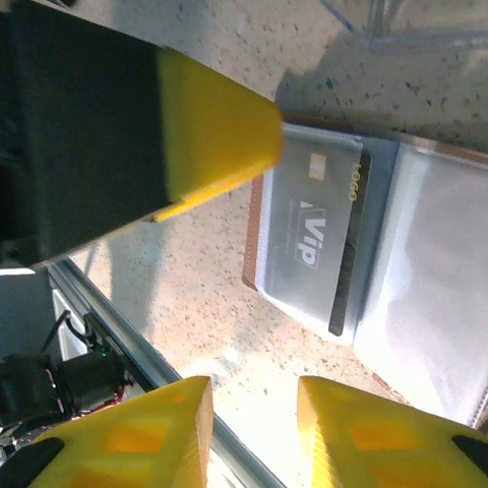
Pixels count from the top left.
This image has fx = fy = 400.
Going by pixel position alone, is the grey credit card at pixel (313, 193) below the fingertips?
no
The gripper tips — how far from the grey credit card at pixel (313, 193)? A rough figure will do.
11 centimeters
